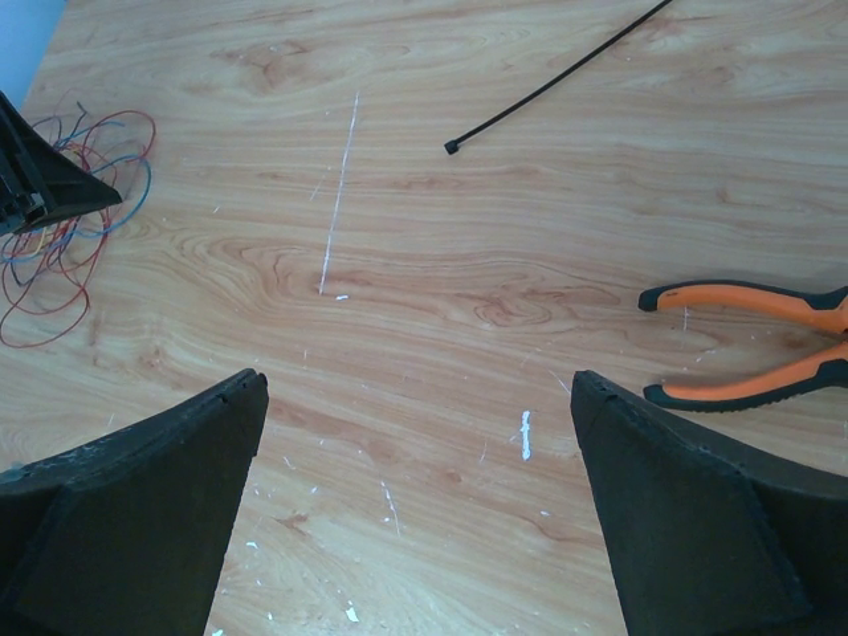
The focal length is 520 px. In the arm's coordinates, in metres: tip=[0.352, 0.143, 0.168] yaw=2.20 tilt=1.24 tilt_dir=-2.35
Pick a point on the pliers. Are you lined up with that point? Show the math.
Pliers: pixel (823, 312)
Going straight down, the gripper lands at: (525, 435)
Offset right in the image ≈ 0.140 m
Offset up in the image ≈ 0.045 m
Image right, in the arm's axes = (cos(yaw), sin(yaw)) = (cos(2.20), sin(2.20)) = (-0.589, 0.808)
Image up, in the arm's axes = (-sin(yaw), cos(yaw)) = (-0.808, -0.589)
Move = offset right · image right + offset up · image up = 0.140 · (-0.589, 0.808) + 0.045 · (-0.808, -0.589) = (-0.119, 0.087) m
New position = tip + move = (0.352, 0.143) + (-0.119, 0.087) = (0.233, 0.230) m
Length of the move = √((-0.119)² + 0.087²) = 0.147 m
Lined up (within 0.02 m)? 0.147 ≥ 0.02, so no
